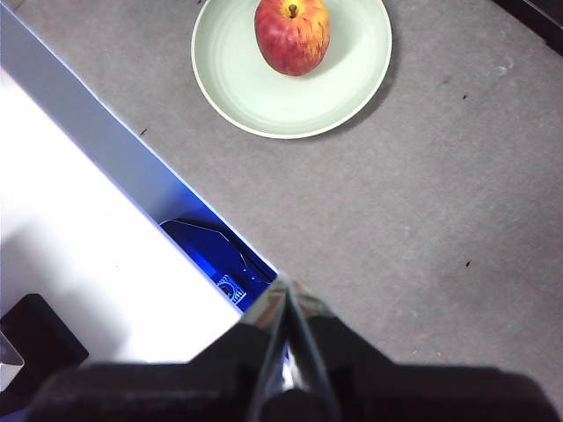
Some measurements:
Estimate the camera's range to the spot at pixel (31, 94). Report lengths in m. 0.438 meters.
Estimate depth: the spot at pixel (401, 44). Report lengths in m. 0.414 meters.
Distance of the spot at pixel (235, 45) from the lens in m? 0.427 meters.
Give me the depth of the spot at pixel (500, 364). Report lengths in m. 0.352 meters.
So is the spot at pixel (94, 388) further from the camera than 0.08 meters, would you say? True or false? False.
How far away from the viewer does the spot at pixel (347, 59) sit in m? 0.414 meters.
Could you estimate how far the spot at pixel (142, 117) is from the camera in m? 0.420 meters.
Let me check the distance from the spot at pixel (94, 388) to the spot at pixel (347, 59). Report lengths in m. 0.413 meters.
